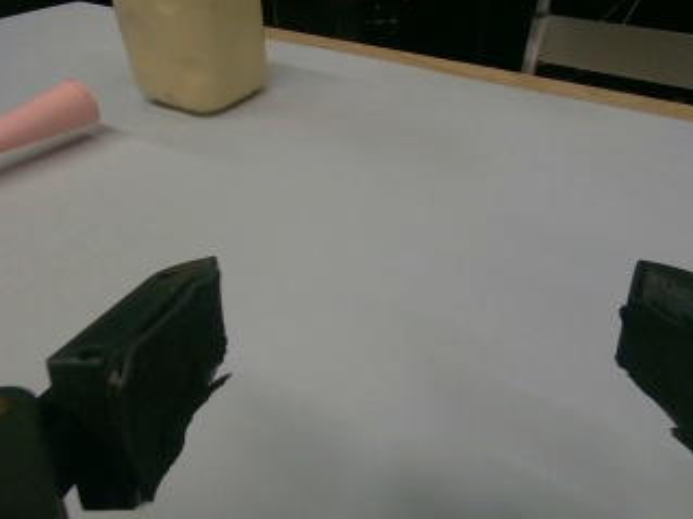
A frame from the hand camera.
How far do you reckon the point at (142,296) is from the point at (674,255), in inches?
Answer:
Straight line: 10.0 inches.
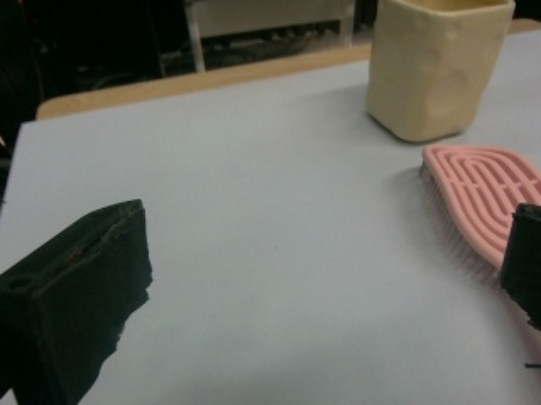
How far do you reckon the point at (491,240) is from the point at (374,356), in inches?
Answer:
Straight line: 3.7 inches.
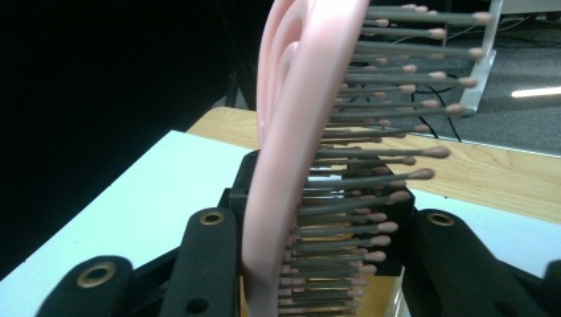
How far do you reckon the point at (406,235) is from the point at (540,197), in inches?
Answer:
Straight line: 10.5 inches.
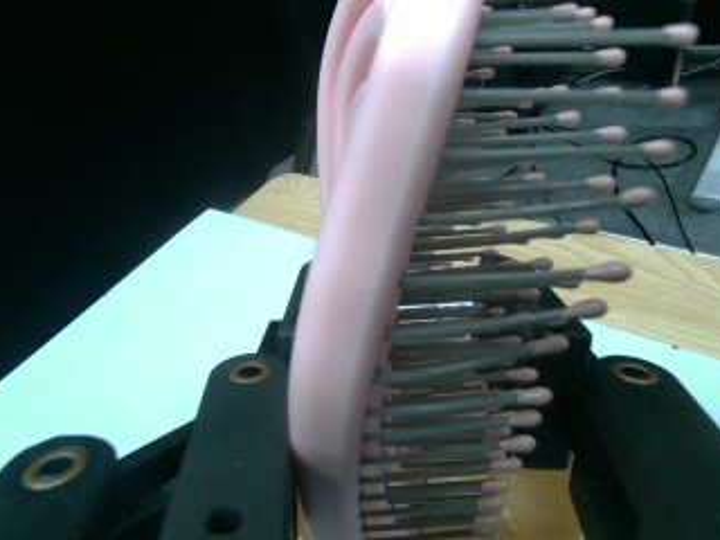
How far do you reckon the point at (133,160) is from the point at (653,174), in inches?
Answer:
Straight line: 50.3 inches.
